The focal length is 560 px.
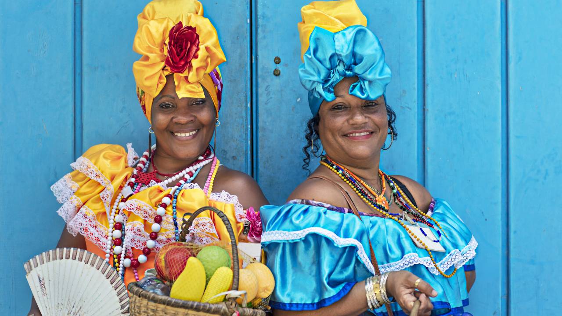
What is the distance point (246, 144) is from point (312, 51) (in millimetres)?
786

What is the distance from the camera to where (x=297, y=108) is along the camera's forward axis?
2746mm

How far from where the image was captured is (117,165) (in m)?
2.40

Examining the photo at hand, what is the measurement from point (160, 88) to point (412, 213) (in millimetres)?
1152

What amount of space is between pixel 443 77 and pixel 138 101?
152cm

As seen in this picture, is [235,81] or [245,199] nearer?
[245,199]

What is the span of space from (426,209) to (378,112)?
1.66 feet

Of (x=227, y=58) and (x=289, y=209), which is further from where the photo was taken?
(x=227, y=58)

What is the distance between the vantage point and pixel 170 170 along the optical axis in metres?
2.47

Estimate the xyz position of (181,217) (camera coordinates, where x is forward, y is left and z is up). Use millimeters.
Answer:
(2205, 396, -234)

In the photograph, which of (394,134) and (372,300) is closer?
(372,300)

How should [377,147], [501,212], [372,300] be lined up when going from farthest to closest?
1. [501,212]
2. [377,147]
3. [372,300]

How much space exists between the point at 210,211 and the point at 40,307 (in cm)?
71

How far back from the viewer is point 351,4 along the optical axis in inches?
90.4

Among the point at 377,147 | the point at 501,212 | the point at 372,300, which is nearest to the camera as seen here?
the point at 372,300

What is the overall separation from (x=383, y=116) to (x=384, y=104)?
7cm

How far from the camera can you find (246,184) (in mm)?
2350

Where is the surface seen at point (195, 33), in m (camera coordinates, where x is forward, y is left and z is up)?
(2.25, 0.35, 0.50)

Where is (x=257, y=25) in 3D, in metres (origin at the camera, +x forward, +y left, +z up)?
(2.74, 0.12, 0.65)

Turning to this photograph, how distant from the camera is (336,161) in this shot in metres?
2.28

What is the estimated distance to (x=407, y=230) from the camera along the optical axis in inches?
81.7

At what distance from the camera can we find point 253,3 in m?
2.76

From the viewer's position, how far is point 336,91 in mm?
2166
